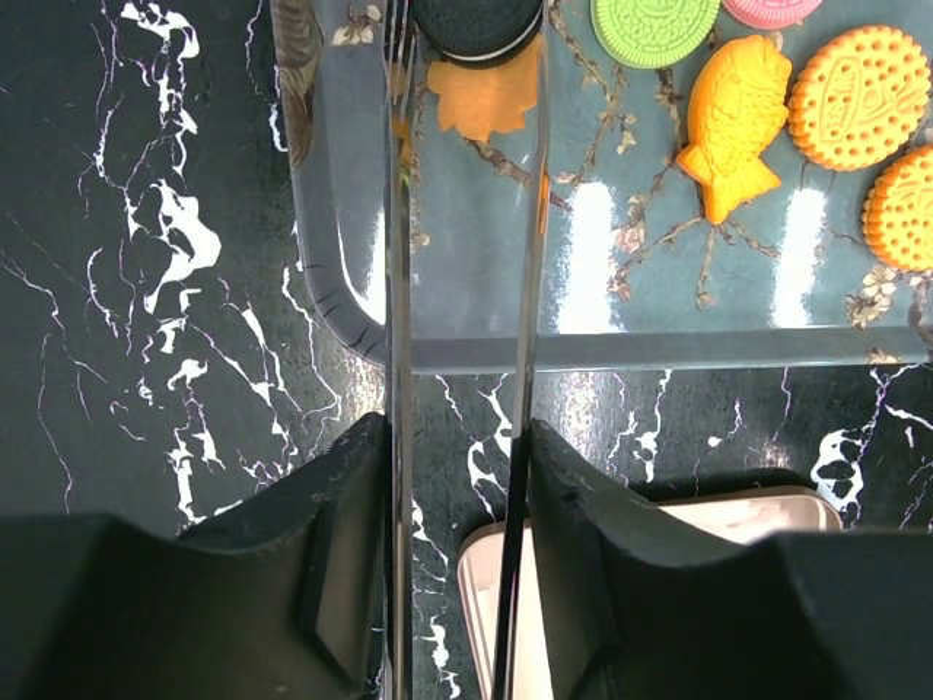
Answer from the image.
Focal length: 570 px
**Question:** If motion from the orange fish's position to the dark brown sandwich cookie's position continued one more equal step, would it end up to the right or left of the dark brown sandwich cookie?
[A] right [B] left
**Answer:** [B]

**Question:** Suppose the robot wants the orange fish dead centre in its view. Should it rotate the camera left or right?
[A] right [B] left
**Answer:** [A]

